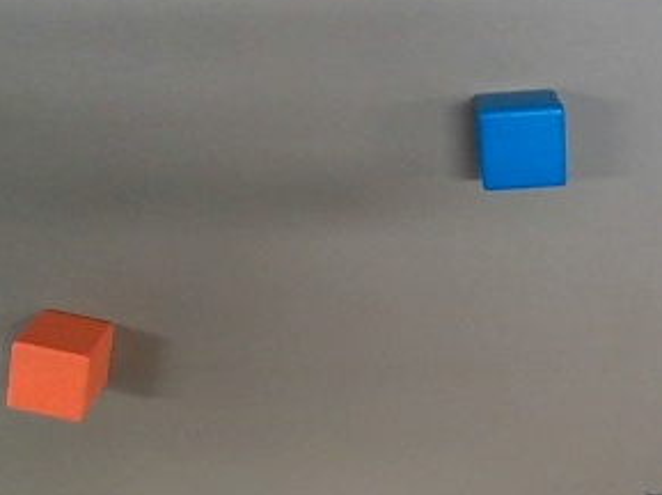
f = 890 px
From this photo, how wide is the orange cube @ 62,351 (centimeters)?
Approximately 6.2 cm.
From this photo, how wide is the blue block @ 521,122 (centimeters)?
Approximately 4.9 cm.
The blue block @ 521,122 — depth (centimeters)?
Approximately 51.5 cm.
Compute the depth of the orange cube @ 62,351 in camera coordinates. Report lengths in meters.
Approximately 0.566 m.
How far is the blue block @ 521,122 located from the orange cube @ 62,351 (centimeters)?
Approximately 32.6 cm.
